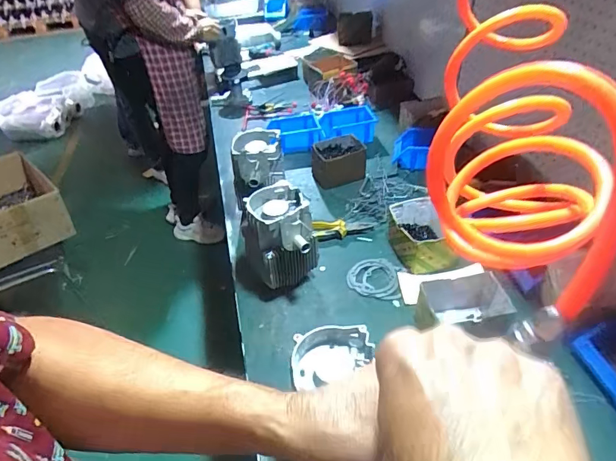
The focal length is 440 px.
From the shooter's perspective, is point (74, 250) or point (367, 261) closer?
point (367, 261)

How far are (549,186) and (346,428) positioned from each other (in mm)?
271

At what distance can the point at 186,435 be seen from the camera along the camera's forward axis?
314mm

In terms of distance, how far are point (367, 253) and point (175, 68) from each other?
1.02 metres

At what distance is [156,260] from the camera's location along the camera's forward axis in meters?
2.18

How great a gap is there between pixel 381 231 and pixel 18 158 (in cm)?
143.6

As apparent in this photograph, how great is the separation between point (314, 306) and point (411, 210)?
13.06 inches

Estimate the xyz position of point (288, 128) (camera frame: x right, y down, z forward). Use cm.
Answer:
(-6.6, -32.8, 141.6)

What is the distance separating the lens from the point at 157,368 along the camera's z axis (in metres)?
0.33

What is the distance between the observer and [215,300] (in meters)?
1.97

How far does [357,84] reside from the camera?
1.65 m

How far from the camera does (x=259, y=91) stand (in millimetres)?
1786

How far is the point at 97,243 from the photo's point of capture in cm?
228.3

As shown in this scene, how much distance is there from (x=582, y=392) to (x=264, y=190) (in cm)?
68.6

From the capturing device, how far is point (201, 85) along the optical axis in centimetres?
183.5

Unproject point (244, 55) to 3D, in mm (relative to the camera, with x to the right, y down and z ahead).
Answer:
(-296, -812, 2027)

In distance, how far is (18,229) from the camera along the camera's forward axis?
4.530 feet

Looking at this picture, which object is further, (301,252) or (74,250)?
(74,250)

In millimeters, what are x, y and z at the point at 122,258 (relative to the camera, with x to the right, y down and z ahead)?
(-967, 148, 2237)

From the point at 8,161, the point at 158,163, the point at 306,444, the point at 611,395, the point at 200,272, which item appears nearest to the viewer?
the point at 306,444

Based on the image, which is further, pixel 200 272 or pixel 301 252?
pixel 200 272

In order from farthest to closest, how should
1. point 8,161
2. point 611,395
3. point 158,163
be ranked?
point 158,163, point 8,161, point 611,395

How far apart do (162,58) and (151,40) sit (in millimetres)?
82
